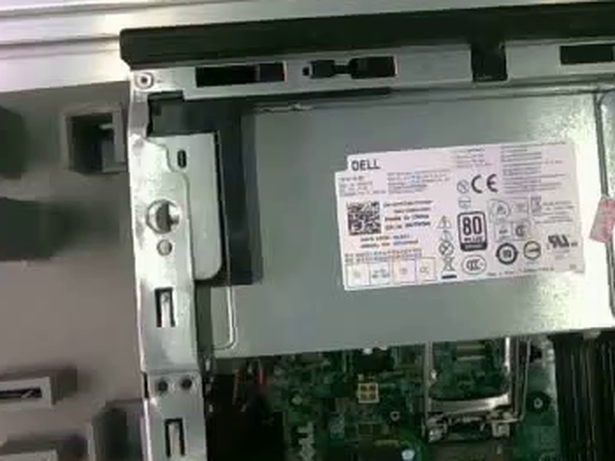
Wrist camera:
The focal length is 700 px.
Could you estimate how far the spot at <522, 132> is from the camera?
Approximately 9 inches.
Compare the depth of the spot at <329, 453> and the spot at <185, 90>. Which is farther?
The spot at <329, 453> is the farther one.
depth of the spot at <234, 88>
The depth is 8 inches.
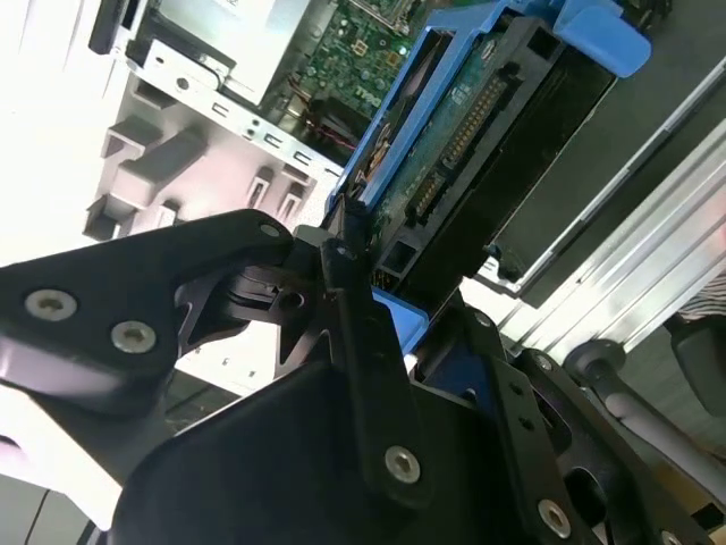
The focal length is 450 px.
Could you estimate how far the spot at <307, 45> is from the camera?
Approximately 16 inches.
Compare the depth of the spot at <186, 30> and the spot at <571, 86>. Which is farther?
The spot at <186, 30> is the farther one.
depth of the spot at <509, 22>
The depth is 4 inches.
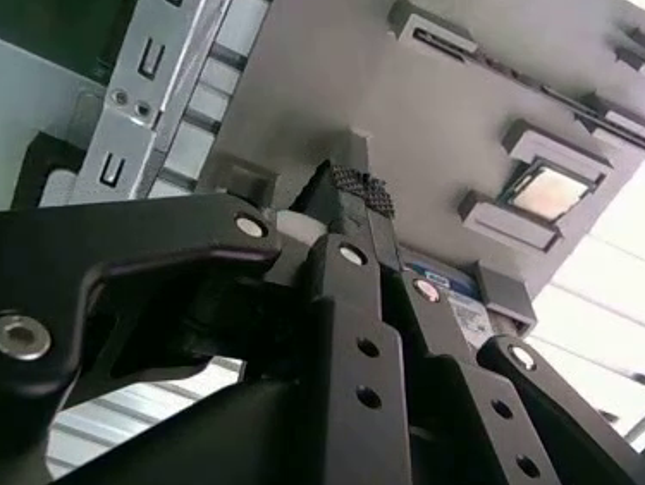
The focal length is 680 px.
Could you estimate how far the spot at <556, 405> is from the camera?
Approximately 4 inches.
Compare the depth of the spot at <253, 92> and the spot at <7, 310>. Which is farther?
The spot at <253, 92> is the farther one.
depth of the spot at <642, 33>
The depth is 13 inches.
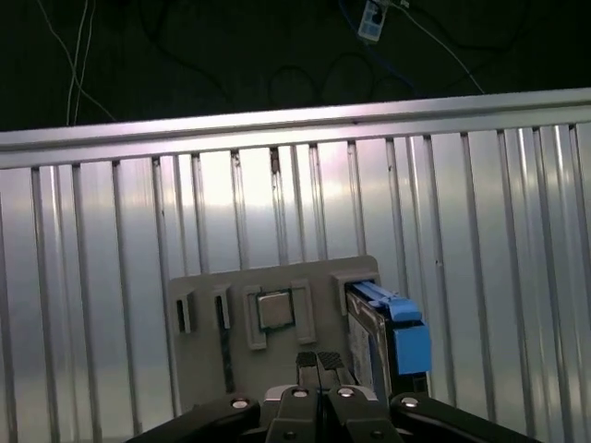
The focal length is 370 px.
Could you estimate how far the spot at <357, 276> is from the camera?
Approximately 13 inches.
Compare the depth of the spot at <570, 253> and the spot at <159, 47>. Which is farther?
The spot at <159, 47> is the farther one.
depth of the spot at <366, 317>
The depth is 10 inches.
